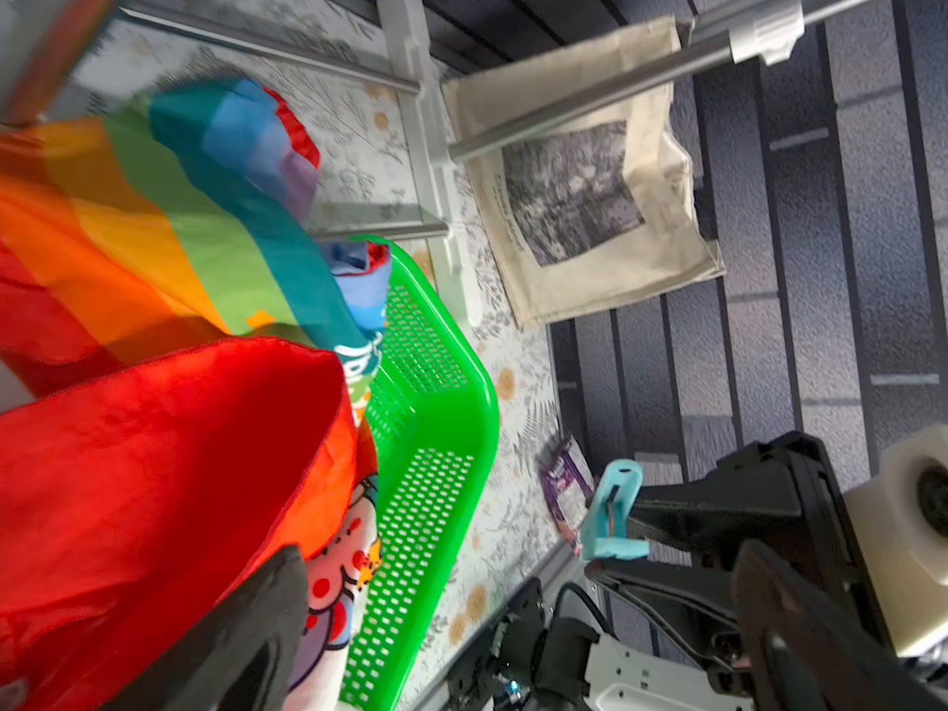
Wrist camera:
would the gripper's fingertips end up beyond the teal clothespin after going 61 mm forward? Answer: Yes.
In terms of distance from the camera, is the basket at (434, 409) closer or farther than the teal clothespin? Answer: Farther.
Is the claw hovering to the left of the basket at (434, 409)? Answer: No.
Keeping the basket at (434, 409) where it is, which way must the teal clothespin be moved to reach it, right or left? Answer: Left.
